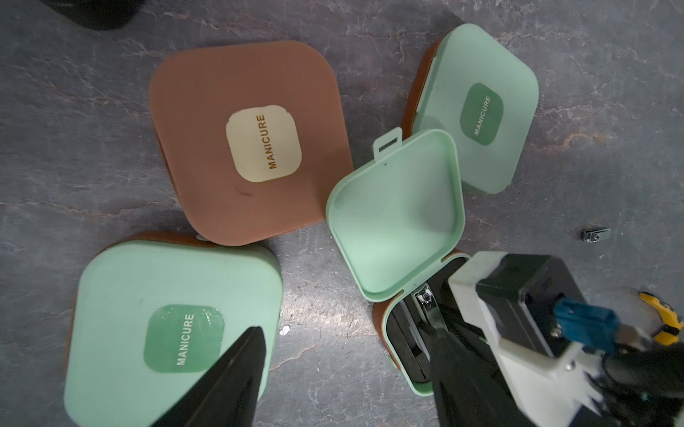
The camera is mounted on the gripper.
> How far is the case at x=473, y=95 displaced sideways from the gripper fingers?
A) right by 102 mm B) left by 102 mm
A
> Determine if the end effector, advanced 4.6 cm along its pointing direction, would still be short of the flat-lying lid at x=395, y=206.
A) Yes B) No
A
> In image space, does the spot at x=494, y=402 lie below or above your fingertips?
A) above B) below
B
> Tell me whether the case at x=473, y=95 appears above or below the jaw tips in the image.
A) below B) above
B
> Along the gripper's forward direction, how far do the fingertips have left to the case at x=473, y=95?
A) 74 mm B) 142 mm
B
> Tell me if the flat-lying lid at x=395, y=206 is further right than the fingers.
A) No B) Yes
B
